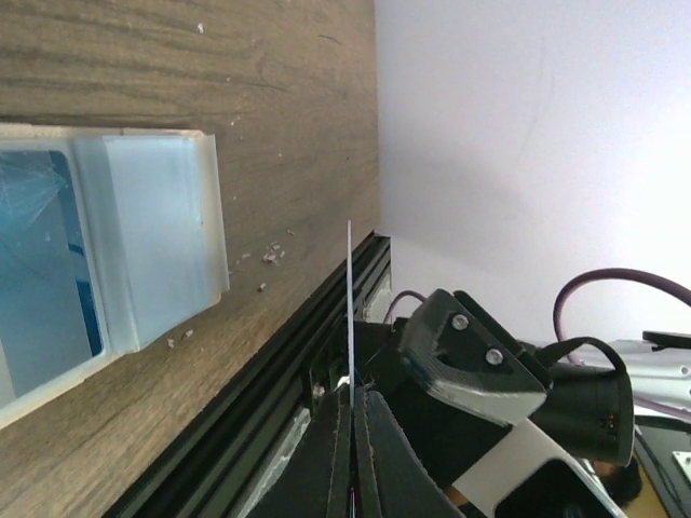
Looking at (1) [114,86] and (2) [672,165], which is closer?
(1) [114,86]

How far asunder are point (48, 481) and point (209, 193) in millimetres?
153

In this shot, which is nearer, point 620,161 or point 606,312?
point 620,161

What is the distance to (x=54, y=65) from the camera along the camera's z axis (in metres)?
0.16

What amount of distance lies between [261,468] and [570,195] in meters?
0.58

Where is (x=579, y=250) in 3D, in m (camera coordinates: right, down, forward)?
(0.367, -0.019, 0.673)

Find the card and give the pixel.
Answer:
(350, 313)

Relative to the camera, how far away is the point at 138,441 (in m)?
0.22

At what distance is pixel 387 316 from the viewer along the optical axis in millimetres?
751

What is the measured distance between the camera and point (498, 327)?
0.21 meters

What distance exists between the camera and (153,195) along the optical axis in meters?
0.20

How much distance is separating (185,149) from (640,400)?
0.39 m

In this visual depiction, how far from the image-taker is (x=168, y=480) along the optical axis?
24.0 cm

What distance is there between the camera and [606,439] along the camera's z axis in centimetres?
23.3

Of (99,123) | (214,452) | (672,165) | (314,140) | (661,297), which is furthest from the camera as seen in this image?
(661,297)

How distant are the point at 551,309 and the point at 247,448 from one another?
1.905 feet

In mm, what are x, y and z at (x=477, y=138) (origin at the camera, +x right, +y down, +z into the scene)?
(201, -196, 664)

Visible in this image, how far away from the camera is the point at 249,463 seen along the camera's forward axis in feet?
1.06
